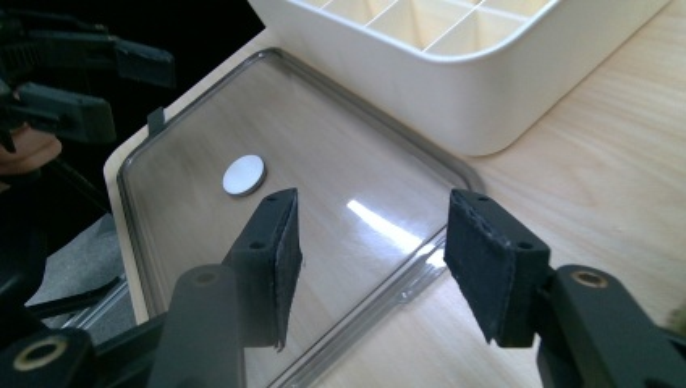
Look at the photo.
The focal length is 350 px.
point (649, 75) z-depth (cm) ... 18.8
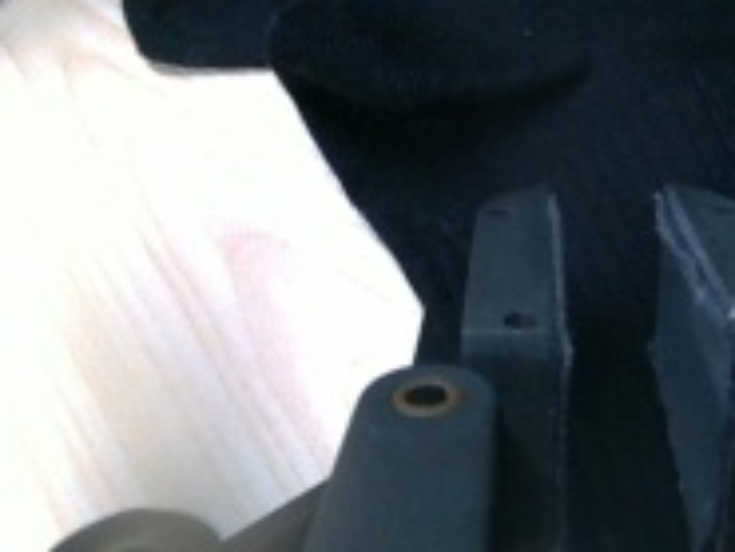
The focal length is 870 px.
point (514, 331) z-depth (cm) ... 7.1
